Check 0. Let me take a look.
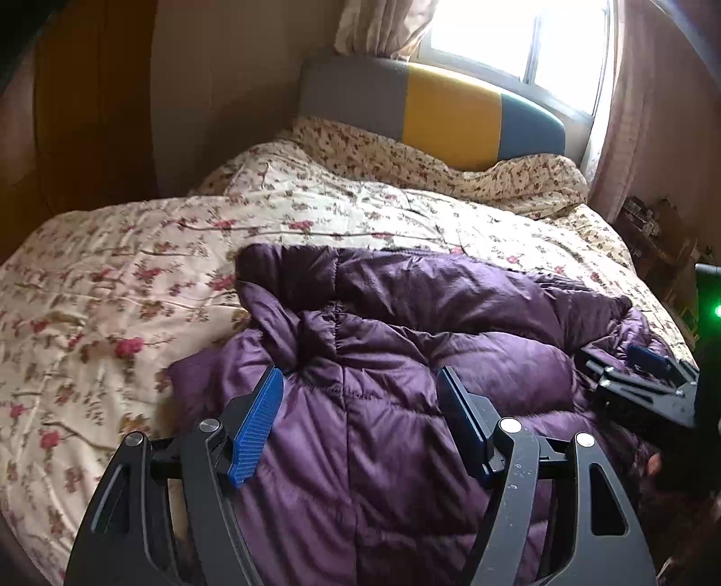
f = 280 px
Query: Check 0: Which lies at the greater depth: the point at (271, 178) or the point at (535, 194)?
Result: the point at (535, 194)
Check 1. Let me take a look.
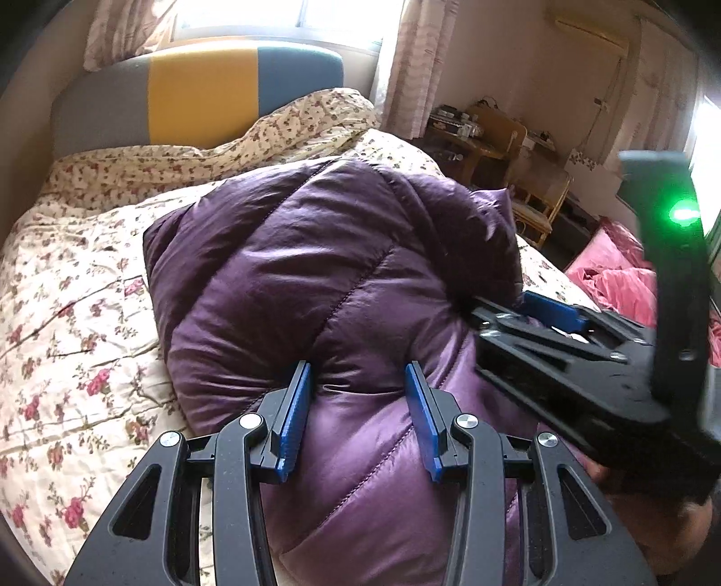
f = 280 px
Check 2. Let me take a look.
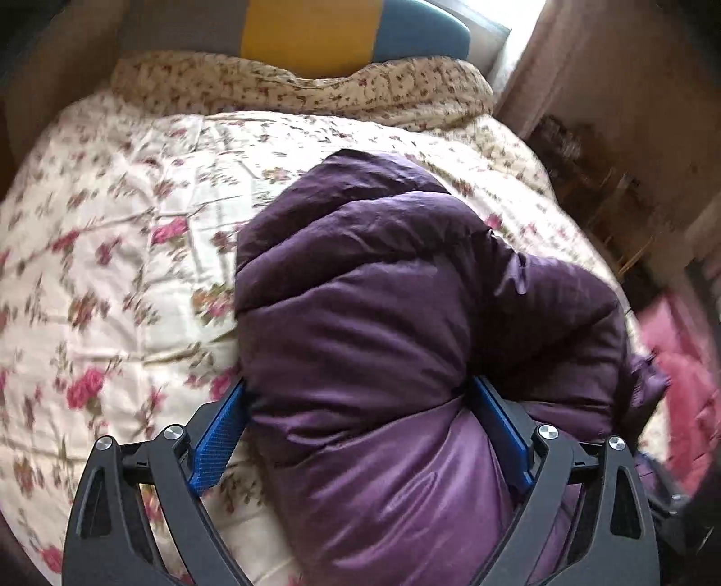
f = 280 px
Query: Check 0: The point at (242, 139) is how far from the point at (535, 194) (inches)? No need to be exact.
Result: roughly 52 in
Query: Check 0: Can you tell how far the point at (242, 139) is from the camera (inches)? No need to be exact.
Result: roughly 43 in
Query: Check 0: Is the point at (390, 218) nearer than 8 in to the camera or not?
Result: nope
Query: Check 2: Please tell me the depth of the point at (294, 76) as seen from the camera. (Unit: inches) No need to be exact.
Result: roughly 20 in
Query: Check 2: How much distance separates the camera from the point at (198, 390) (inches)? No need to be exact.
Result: roughly 5 in
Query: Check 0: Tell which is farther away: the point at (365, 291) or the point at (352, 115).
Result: the point at (352, 115)
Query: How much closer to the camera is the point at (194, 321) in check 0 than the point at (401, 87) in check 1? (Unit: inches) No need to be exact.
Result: 34 in
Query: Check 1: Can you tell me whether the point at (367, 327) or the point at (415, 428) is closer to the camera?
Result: the point at (415, 428)
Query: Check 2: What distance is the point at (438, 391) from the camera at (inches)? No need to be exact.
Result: roughly 4 in
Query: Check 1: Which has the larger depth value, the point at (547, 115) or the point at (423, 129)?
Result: the point at (547, 115)
